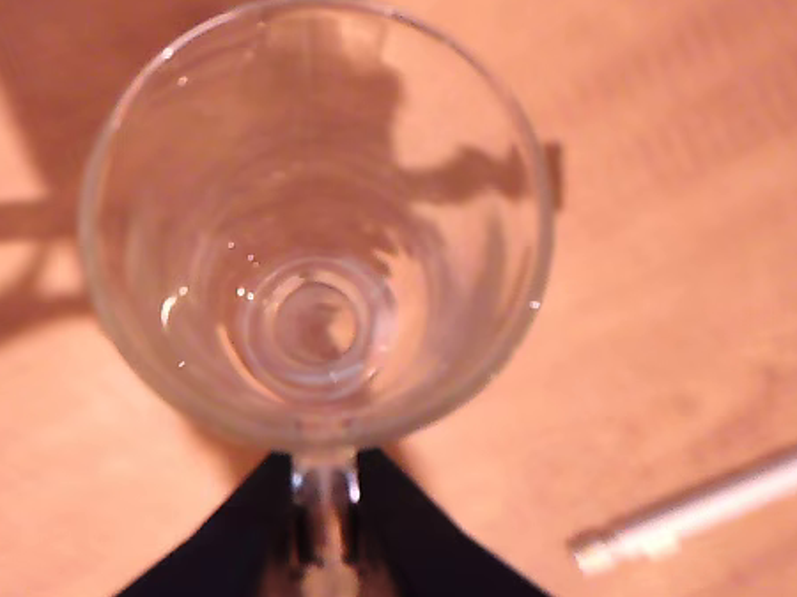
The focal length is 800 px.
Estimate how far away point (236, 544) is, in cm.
9.4
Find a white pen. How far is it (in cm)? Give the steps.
Pixel: (719, 507)
Edges: (708, 480), (725, 521)
Apparent size = sqrt((725 - 708)^2 + (521 - 480)^2) = 44 px
Actual size: about 1.4 cm
Distance = focal length * actual size / apparent size = 800 * 1.4 / 44 = 25.5 cm
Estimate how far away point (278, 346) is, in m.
0.15
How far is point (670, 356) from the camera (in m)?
0.25
